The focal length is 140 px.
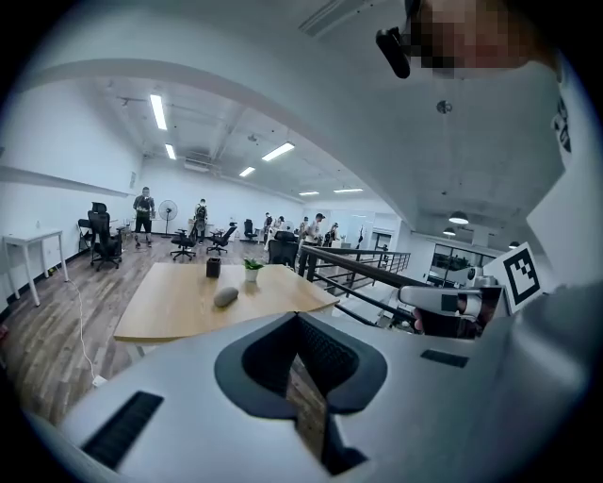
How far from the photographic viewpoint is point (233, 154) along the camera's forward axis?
14.674 feet

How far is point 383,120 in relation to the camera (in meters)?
1.276

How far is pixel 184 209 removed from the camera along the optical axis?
4227 millimetres

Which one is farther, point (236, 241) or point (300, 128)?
point (236, 241)

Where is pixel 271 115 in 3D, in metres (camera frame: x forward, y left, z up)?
(0.979, 0.234, 1.078)

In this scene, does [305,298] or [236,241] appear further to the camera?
[236,241]

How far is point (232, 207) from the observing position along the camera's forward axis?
5486mm

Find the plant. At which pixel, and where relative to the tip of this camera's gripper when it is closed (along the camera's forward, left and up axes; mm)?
(252, 265), offset (841, 334, -123)

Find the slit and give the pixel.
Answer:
[300,321]

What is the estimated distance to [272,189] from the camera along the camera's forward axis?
6.340 m

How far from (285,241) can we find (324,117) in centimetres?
178.0

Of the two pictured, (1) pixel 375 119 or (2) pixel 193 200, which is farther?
(2) pixel 193 200

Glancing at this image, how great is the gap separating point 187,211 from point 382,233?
728.8 centimetres

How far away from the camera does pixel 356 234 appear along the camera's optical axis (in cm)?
522.1

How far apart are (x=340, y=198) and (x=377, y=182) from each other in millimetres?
3780

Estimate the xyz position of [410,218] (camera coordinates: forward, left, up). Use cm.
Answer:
(395.4, -368.4, 72.3)

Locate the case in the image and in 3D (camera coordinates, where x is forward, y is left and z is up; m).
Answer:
[226, 296], at (0.641, 0.364, -0.285)

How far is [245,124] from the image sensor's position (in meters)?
2.920

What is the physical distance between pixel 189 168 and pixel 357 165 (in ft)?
18.265

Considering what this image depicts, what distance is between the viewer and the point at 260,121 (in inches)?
109.59
